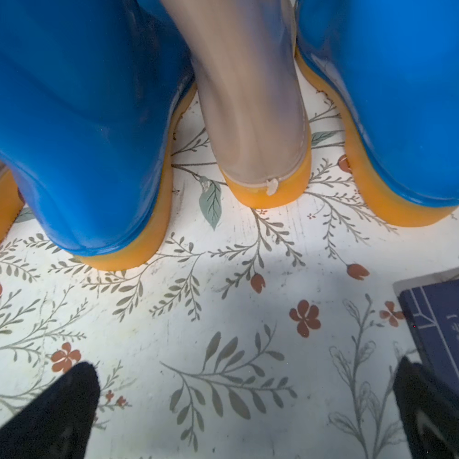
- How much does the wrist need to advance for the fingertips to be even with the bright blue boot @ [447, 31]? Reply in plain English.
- 7.4 cm forward.
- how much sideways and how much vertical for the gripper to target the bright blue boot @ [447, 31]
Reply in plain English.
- Just 7.6 cm right and 9.0 cm up.
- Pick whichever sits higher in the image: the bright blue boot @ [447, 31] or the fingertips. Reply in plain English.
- The bright blue boot @ [447, 31] is higher in the image.
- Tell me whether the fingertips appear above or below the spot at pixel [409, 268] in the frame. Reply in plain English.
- In the frame, the fingertips are below the spot at pixel [409, 268].
